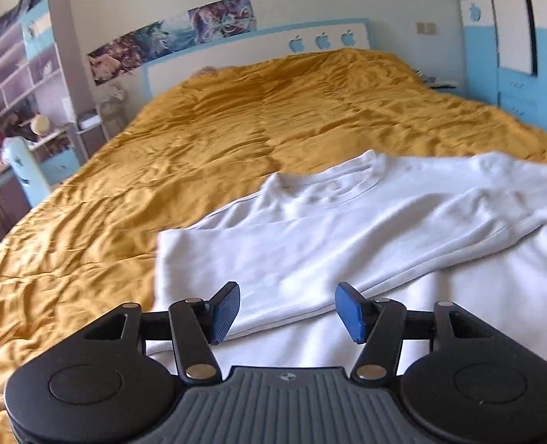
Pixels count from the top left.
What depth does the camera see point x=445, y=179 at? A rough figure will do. 37 centimetres.
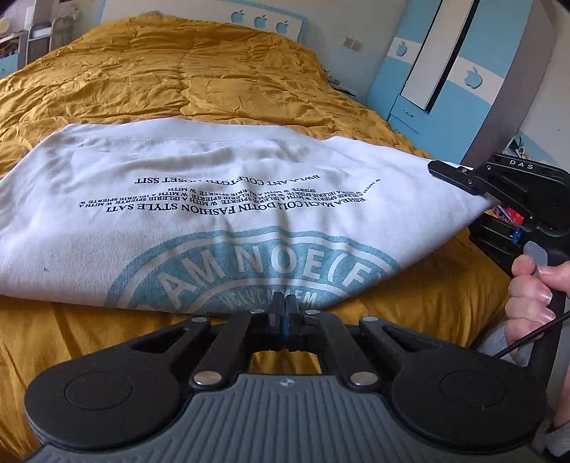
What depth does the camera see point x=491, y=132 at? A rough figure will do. 124 centimetres.
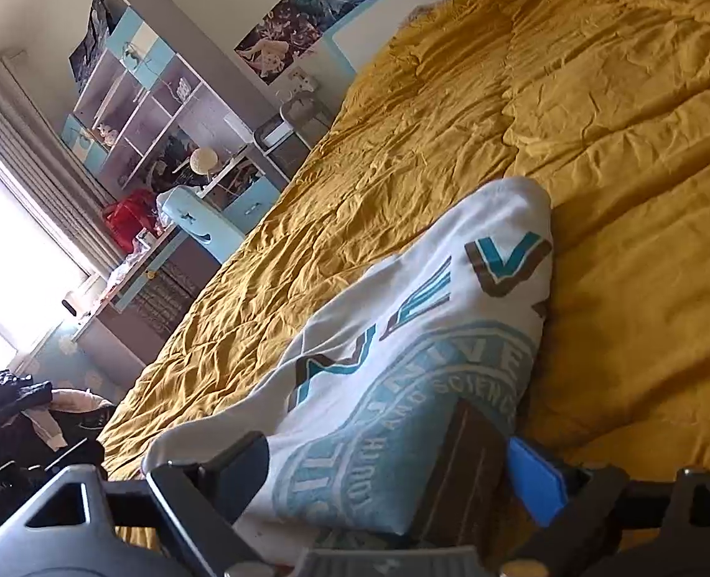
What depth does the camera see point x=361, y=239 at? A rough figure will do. 62 centimetres.
